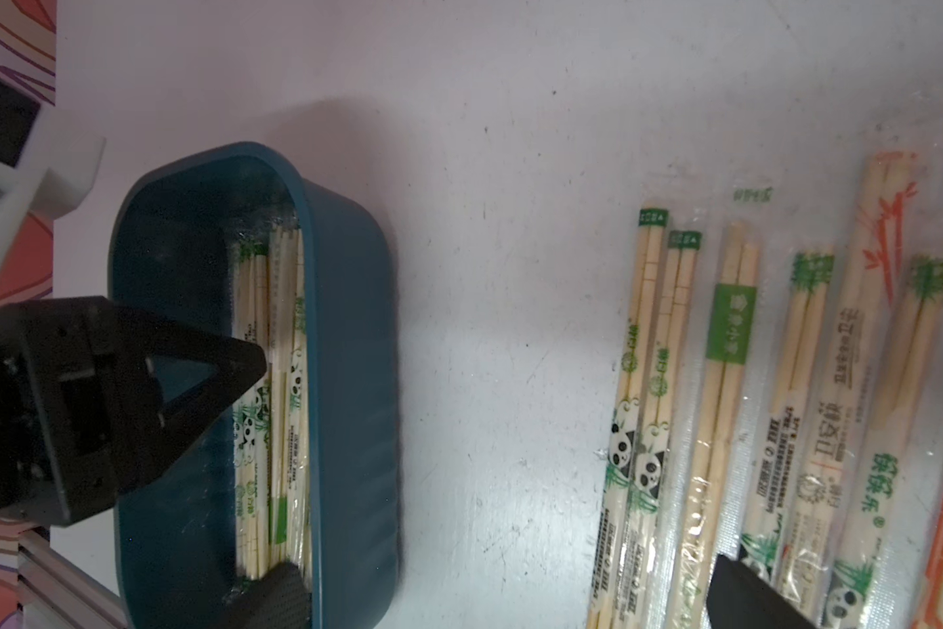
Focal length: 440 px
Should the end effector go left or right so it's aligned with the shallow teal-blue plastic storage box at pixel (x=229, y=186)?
Left, that's it.
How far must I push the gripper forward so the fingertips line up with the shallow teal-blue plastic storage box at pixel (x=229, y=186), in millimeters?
176 mm along the approach axis.
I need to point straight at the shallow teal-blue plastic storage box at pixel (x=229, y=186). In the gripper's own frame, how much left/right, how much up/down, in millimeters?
It's 152 mm left and 50 mm up in the gripper's frame.
